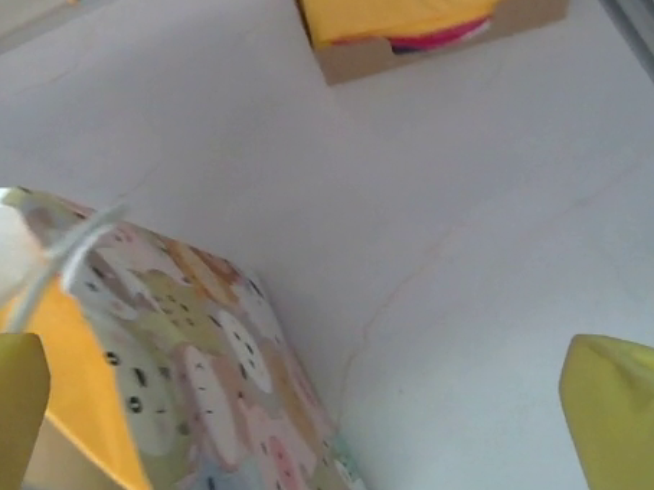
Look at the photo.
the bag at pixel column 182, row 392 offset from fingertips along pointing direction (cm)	8
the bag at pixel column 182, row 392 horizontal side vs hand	left
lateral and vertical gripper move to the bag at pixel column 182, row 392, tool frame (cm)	5 left and 10 down
